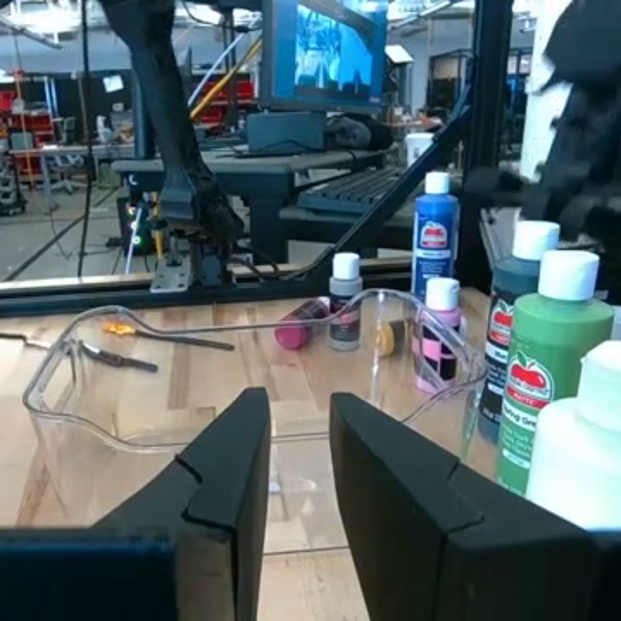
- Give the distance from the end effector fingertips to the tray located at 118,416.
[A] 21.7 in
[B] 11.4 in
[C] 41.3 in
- B
